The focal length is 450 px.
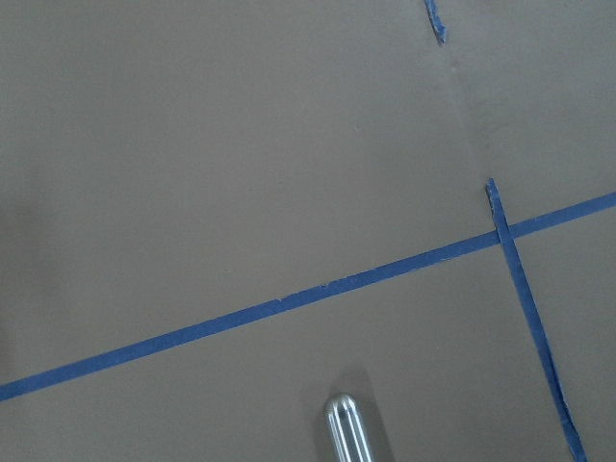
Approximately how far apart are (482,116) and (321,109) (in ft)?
0.385

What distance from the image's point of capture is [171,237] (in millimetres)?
304

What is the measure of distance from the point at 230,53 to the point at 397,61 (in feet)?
0.396

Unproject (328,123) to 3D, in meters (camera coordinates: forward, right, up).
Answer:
(0.318, 0.014, 0.078)

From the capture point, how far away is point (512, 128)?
1.071 feet

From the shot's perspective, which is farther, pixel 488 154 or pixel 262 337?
pixel 488 154

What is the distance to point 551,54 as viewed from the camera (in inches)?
13.15

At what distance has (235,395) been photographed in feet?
0.975

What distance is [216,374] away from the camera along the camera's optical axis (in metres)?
0.298

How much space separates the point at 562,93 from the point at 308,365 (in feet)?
0.890

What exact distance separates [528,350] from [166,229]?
26.5 centimetres

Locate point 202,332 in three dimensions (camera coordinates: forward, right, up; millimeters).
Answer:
(300, -71, -66)

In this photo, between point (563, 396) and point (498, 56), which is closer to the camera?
point (563, 396)

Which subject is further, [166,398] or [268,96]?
[268,96]

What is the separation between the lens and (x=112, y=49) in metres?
0.313

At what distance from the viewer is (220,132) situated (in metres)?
0.312

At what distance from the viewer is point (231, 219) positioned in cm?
30.7

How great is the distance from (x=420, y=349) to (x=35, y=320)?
258 mm

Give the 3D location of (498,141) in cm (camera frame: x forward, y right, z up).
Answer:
(32.5, 13.7, 6.7)

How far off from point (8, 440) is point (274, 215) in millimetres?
225

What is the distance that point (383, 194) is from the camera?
0.316 m
